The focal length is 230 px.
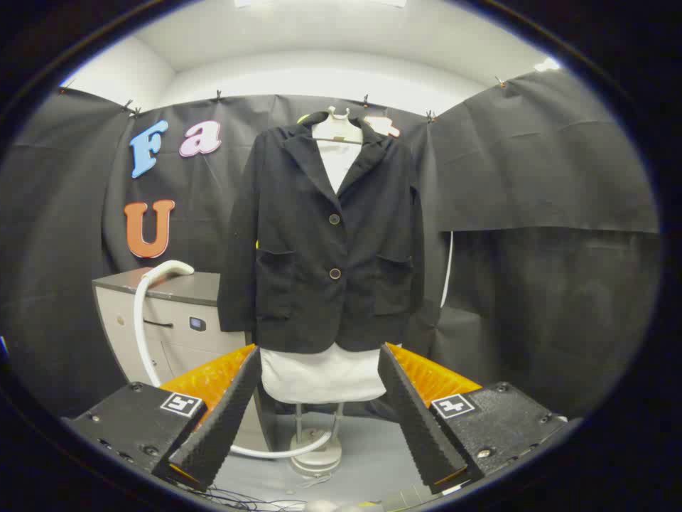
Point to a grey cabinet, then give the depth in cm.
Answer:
[177, 327], 42.1 cm

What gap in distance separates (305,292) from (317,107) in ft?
3.442

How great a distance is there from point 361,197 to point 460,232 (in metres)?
0.729

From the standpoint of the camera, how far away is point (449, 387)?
84mm

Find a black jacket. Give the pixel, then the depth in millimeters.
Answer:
(326, 235), 477 millimeters

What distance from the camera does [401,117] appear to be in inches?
40.41

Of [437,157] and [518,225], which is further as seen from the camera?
[437,157]

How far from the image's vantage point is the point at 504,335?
69.0cm

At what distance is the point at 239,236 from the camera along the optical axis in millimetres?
432

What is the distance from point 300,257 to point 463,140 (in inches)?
37.41

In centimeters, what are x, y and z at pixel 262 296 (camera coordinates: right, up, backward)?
(-15.4, -9.1, -42.7)

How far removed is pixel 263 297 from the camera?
0.427 meters

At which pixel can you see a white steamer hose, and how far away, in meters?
(139, 314), 0.344 meters

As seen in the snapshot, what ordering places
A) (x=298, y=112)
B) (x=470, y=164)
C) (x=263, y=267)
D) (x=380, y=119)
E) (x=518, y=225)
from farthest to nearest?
(x=380, y=119) → (x=298, y=112) → (x=470, y=164) → (x=518, y=225) → (x=263, y=267)

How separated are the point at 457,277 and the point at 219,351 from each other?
1.044m

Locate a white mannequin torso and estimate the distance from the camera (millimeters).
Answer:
(322, 373), 440 millimeters

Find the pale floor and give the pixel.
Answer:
(361, 462)

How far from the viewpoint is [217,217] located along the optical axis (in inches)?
33.34

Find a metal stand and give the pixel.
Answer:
(315, 455)

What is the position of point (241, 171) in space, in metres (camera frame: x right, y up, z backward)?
(-0.422, 0.422, -0.854)

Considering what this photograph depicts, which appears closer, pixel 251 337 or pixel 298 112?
pixel 251 337

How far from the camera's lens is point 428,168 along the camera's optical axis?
107.7 cm

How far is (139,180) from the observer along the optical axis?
0.717 m
